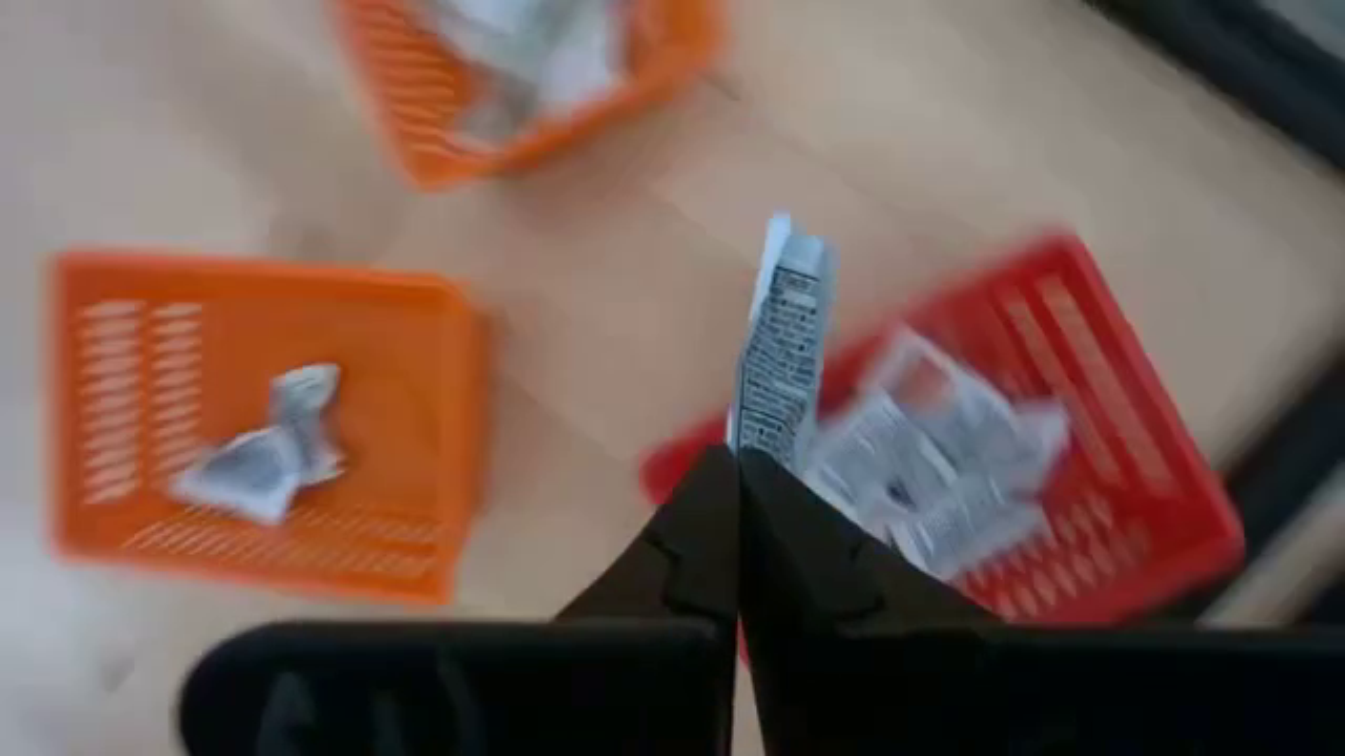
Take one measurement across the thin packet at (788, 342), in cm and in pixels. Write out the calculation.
Actual size ≈ 1.4 cm
Edge pixels: (748, 335), (822, 349)
Apparent size = √((822 - 748)² + (349 - 335)²) = 75 px
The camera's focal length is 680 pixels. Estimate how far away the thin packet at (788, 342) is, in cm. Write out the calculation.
Depth = focal length · actual size / apparent size = 680 · 1.4 / 75 = 12.7 cm
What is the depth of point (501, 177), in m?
0.276
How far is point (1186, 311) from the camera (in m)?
0.253
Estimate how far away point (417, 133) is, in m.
0.236
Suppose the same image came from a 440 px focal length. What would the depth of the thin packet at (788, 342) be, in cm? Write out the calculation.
Depth = focal length · actual size / apparent size = 440 · 1.4 / 75 = 8.2 cm
